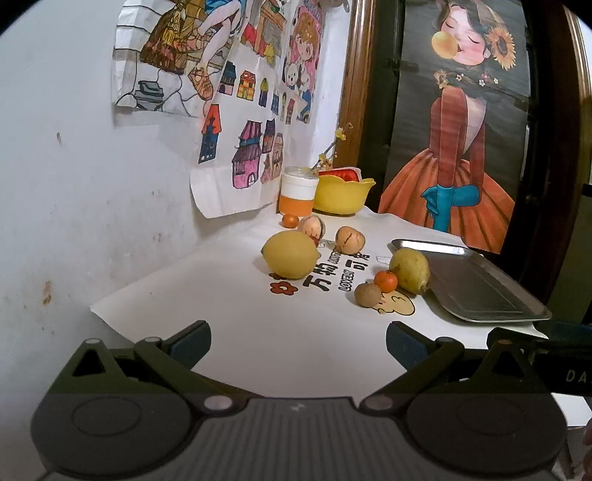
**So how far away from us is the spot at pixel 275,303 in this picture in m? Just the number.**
0.267

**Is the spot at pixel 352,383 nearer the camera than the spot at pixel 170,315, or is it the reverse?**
spot at pixel 352,383

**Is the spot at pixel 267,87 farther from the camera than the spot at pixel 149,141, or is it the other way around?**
spot at pixel 267,87

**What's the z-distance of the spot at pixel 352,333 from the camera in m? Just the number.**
0.240

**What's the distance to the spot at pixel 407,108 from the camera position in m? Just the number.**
0.882

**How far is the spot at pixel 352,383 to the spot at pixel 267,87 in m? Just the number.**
0.447

